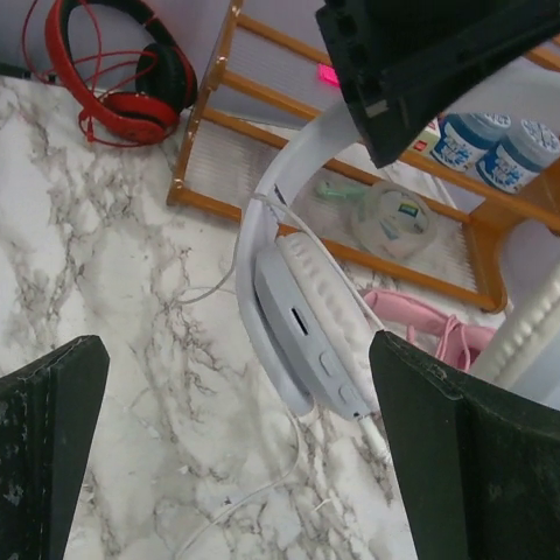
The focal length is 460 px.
If the pink headphones seen at 462,343 were moved slightly leftward in the frame, would it get farther from the ear cup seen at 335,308 in the image?
Answer:
No
Cutting a strip off one side of this photo to lose the pink headphones seen at 462,343 but keep the white headphones seen at 309,329, which side should I cut, right or left?
Answer:
Right
Is it true that the pink headphones seen at 462,343 is closer to the camera than the white headphones seen at 309,329?
Answer:
No
